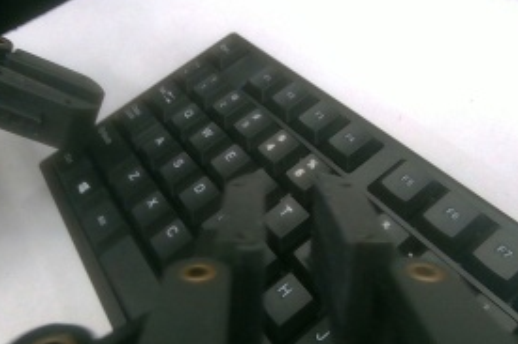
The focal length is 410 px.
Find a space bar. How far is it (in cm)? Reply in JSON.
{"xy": [129, 271], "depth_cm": 15.5}
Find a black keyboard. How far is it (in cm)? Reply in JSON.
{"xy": [234, 117], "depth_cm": 18.6}
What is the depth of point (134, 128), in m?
0.197
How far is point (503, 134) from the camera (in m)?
0.174
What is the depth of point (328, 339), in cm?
12.2
